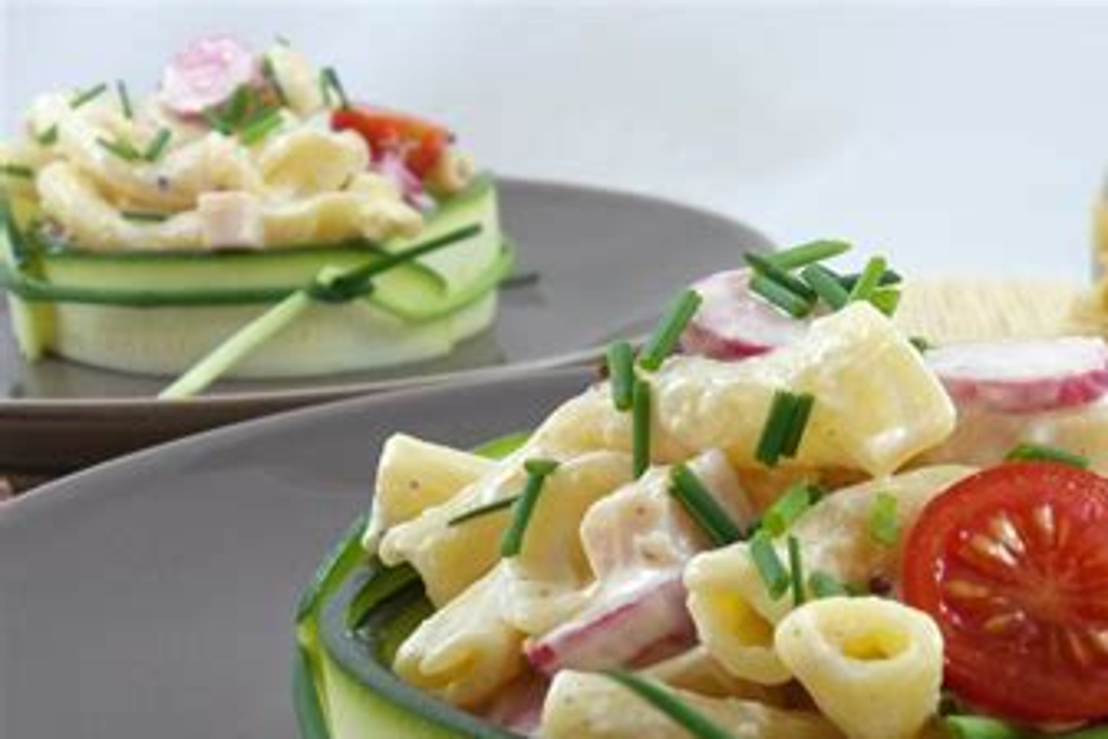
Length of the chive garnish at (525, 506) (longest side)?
Somewhere around 11 mm.
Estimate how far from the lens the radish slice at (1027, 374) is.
It's roughly 363 mm from the lens.
